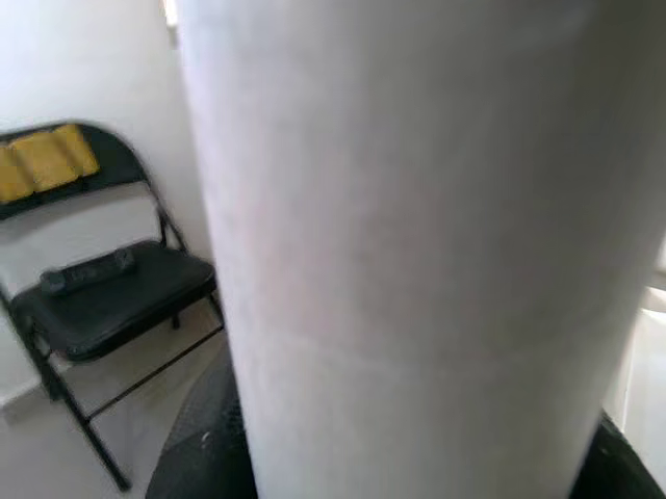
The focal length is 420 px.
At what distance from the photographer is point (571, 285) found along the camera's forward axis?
54 millimetres

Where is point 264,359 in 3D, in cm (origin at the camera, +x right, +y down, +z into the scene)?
(-1.1, 1.7, 6.4)

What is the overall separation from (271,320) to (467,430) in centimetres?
3.2

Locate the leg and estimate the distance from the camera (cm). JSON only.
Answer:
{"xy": [417, 239], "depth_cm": 5.2}

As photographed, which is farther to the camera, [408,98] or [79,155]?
[79,155]

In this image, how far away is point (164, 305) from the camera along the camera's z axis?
2.919 ft

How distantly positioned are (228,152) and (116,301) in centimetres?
95.1

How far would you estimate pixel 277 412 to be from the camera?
0.213ft

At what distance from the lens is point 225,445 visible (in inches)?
2.59

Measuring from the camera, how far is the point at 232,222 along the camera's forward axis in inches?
2.42

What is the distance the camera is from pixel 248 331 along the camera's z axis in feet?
0.215

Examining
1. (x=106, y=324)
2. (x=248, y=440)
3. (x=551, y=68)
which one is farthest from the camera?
(x=106, y=324)

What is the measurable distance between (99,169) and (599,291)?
110.4 centimetres

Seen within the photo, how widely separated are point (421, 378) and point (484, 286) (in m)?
0.015

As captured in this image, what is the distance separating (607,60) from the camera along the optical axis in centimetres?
4.8

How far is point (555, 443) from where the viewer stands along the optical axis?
62 millimetres

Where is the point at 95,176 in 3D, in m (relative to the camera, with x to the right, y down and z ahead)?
(-0.556, -0.164, 0.964)
